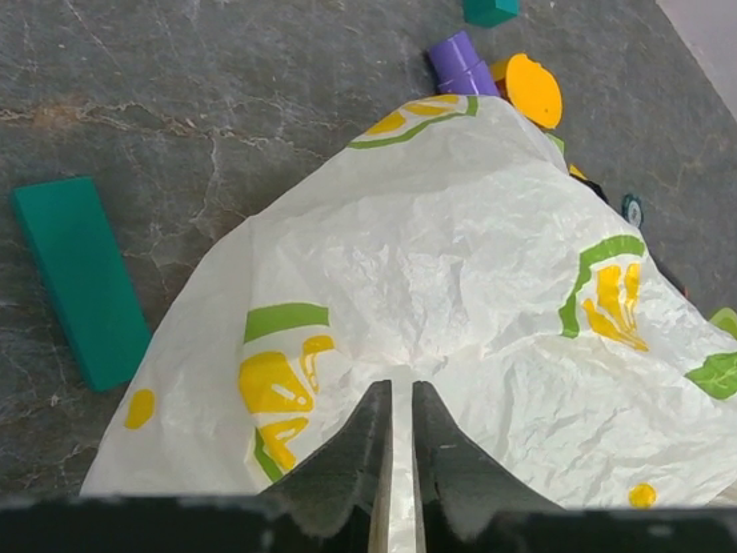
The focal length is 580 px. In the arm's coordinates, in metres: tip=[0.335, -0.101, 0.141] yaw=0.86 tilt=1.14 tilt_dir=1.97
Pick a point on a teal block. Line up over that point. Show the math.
Teal block: at (68, 232)
Spot straight below the gripper: (189, 381)
Offset right in the image ~ -0.051 m
Offset up in the image ~ 0.053 m
Image right, in the arm's axes = (cos(yaw), sin(yaw)) = (cos(0.86), sin(0.86)) = (0.652, 0.758)
Image up, in the arm's axes = (-sin(yaw), cos(yaw)) = (-0.758, 0.652)
Move = offset right * image right + offset up * image up = -0.051 * (0.652, 0.758) + 0.053 * (-0.758, 0.652) = (-0.073, -0.004) m
New position = tip + move = (0.335, -0.101) + (-0.073, -0.004) = (0.262, -0.105) m
Distance to move = sqrt((-0.073)**2 + (-0.004)**2) = 0.073 m
Already lined up (within 0.02 m)? 0.073 >= 0.02, so no
